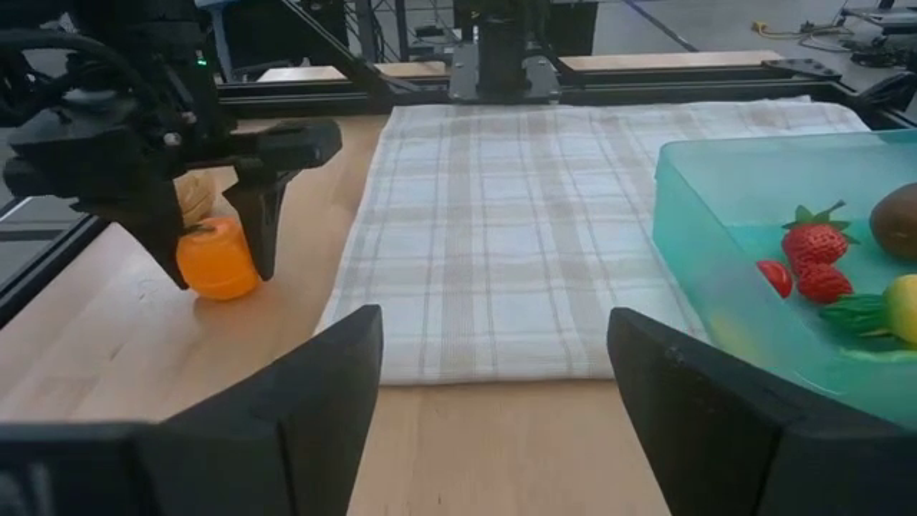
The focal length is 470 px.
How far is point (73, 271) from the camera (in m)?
0.347
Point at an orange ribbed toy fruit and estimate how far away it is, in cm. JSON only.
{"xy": [215, 257], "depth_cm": 29.2}
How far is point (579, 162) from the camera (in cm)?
43.0
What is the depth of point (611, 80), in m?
0.559
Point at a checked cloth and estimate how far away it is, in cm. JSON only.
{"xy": [497, 251], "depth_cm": 33.8}
